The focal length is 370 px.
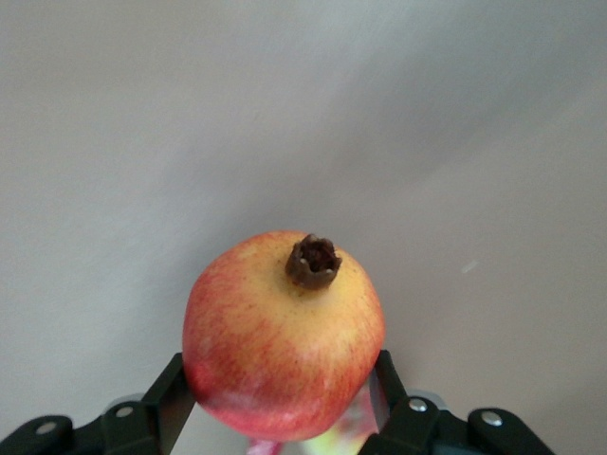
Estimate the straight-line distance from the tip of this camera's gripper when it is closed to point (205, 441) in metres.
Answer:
0.29

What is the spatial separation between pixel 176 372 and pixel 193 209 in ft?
0.60

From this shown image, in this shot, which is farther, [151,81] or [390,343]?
[390,343]

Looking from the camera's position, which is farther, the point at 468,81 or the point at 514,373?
the point at 514,373

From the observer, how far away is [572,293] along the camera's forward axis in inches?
12.66

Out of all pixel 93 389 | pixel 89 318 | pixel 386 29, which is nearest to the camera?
pixel 386 29

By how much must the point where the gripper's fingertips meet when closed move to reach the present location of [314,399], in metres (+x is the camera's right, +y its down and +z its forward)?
(0.013, -0.007, -0.051)

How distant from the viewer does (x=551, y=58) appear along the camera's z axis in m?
0.26

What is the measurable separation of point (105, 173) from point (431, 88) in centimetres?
25.7

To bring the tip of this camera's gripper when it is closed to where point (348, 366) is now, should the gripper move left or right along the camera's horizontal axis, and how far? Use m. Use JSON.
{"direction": "right", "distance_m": 0.025}

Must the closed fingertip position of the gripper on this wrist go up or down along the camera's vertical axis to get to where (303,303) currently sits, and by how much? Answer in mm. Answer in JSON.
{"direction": "up", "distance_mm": 35}

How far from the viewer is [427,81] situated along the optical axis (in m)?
0.26

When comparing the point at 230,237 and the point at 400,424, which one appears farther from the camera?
the point at 230,237

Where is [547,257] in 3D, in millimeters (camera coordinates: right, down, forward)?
(206, 24, 309)

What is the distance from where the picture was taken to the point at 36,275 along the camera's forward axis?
0.32m

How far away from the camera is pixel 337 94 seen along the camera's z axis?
0.27 meters

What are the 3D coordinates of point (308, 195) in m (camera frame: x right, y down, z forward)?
(0.002, -0.027, 0.294)

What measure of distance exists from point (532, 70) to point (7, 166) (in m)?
0.41

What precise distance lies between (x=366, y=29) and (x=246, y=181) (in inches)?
5.49

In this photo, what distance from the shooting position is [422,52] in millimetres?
256

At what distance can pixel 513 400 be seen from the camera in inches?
14.36

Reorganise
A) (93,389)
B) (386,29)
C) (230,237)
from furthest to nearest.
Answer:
(93,389) → (230,237) → (386,29)

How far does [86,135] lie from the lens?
0.28 m

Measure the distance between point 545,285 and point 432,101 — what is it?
0.19 metres

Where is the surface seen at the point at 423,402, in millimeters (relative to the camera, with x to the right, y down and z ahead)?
(35, 52, 109)

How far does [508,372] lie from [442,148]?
0.23 m

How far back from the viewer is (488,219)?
0.30 m
